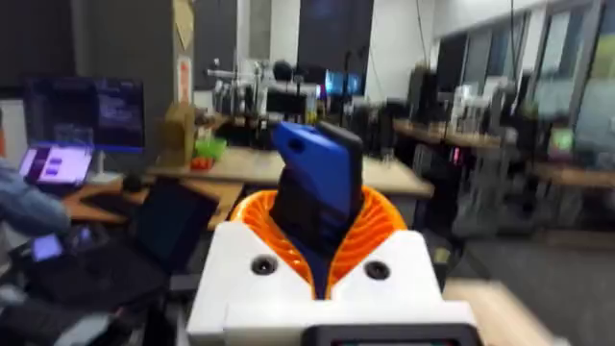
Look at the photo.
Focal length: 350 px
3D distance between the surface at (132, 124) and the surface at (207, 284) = 1.8 m
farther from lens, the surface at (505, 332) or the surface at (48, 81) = The surface at (48, 81)
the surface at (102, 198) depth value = 1.5 m
